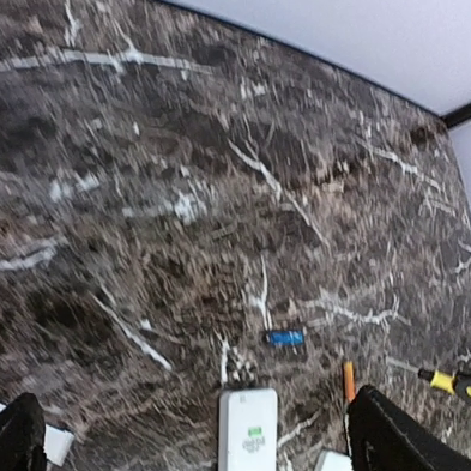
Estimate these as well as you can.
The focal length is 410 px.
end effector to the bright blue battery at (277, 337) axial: 22.3 centimetres
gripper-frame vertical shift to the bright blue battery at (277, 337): 18.5 centimetres down
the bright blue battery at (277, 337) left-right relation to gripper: Right
